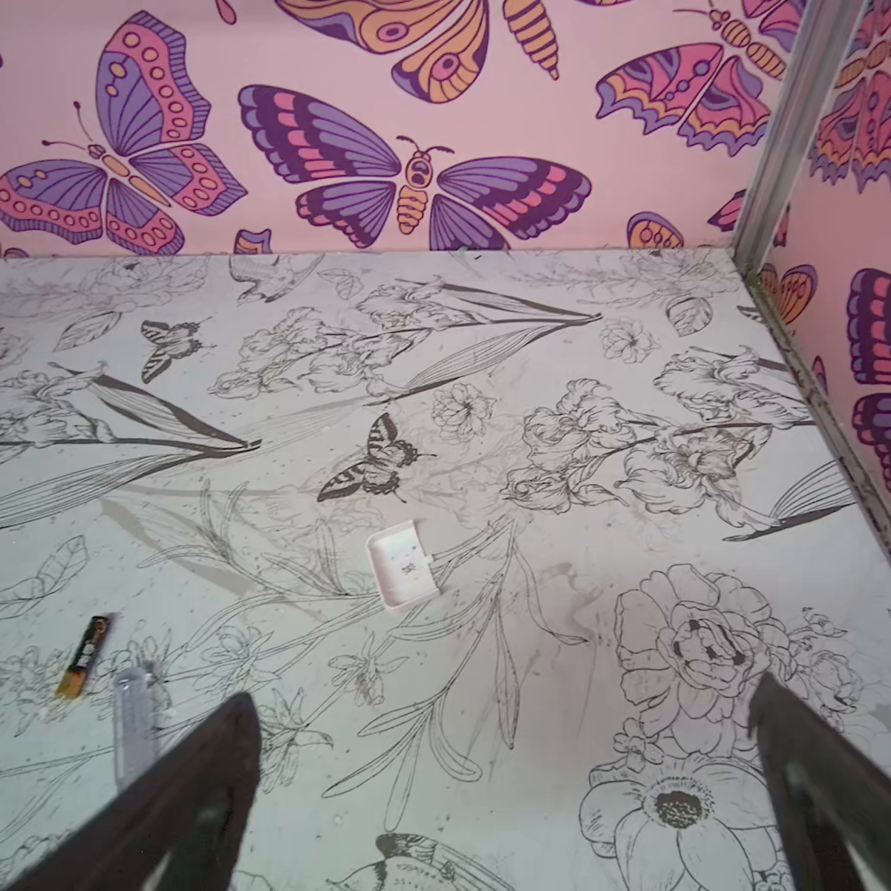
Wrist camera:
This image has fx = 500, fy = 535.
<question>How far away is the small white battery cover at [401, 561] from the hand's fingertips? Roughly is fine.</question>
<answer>26 centimetres</answer>
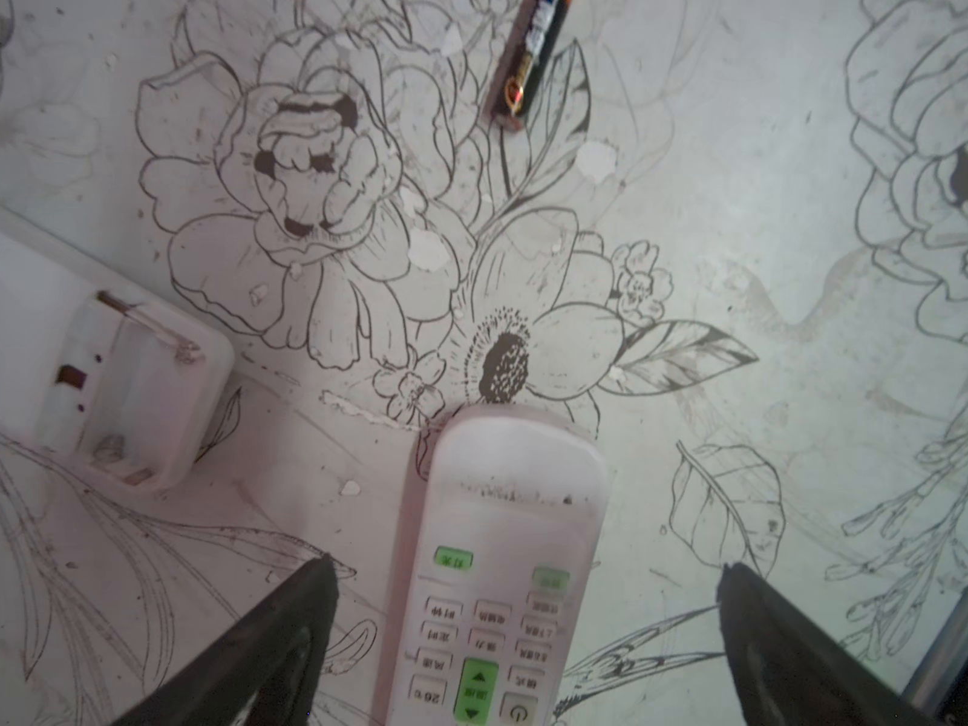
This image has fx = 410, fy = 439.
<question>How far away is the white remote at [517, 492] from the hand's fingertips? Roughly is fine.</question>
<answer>3 centimetres</answer>
